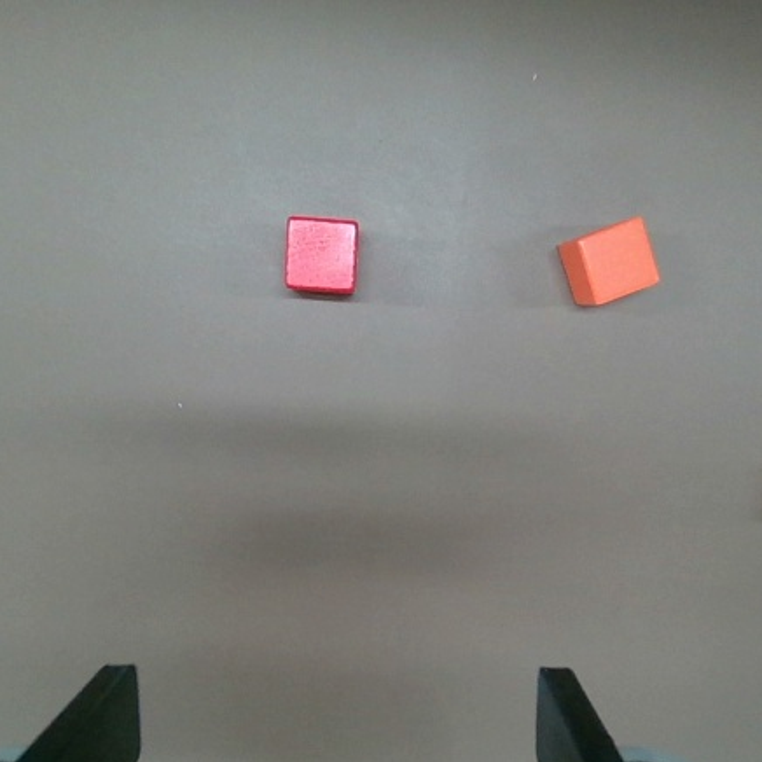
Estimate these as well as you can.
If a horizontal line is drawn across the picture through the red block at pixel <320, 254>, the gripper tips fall below it.
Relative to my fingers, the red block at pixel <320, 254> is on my left.
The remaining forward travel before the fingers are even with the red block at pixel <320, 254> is 0.322 meters.
